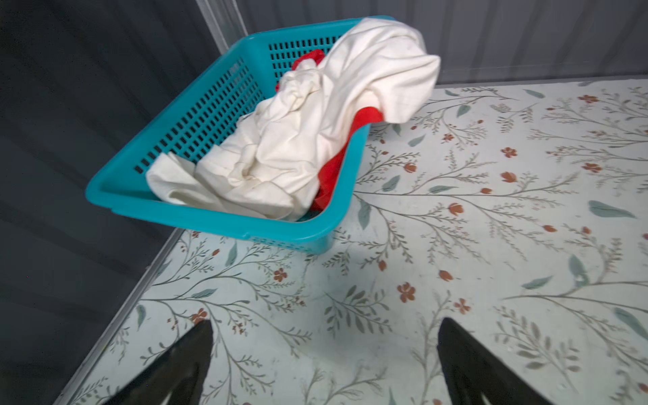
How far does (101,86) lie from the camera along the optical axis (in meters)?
0.269

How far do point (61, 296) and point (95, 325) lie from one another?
0.050 meters

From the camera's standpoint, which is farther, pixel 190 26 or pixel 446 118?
pixel 190 26

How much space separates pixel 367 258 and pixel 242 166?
17.5 centimetres

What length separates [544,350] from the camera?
0.168 meters

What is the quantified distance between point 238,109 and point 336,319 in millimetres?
327

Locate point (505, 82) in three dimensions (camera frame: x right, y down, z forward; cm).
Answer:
(28.4, -17.7, 35.6)

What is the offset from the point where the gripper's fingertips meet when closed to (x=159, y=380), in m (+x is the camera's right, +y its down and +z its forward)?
(-0.047, -0.003, -0.029)

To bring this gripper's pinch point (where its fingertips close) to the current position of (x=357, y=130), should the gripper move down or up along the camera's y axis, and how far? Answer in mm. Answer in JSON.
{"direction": "up", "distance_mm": 107}

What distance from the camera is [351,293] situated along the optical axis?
21.8 cm

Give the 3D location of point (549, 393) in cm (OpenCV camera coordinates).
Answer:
(15.4, 12.2, 15.5)

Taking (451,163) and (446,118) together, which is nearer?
(451,163)

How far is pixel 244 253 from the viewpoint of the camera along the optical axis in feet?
0.874

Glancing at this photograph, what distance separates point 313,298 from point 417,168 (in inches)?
7.68

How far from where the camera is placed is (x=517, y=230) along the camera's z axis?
221 millimetres

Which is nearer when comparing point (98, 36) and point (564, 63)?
point (98, 36)

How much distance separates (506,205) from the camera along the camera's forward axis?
238mm

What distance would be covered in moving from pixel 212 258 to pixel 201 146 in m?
0.145

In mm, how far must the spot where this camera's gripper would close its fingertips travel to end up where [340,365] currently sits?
120

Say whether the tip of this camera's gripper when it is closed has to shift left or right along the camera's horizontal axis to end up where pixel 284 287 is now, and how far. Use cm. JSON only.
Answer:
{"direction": "left", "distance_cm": 4.1}

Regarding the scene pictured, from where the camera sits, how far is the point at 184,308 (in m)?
0.242

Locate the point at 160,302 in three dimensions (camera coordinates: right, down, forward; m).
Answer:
(-0.182, 0.103, 0.252)

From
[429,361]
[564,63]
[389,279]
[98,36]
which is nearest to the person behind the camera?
[429,361]

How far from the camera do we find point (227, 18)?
0.417m

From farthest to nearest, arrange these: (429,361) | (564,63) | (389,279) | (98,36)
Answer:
(564,63)
(98,36)
(389,279)
(429,361)

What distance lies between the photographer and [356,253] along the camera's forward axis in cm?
24.0

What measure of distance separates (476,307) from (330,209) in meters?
0.153
